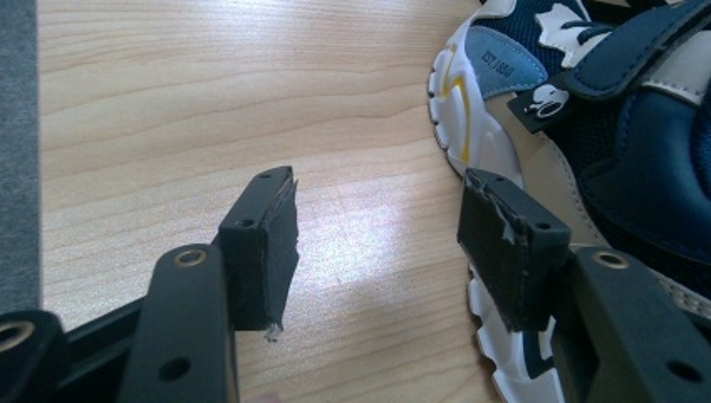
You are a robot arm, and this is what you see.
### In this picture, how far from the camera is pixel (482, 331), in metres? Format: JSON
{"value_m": 0.125}

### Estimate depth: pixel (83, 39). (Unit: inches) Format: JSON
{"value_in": 5.2}

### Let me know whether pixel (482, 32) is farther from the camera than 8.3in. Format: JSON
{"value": false}

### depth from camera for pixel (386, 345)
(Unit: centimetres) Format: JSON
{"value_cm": 11.7}

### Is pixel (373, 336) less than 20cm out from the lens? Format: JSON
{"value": true}

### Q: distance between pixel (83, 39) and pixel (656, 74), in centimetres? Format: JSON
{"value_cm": 18.3}

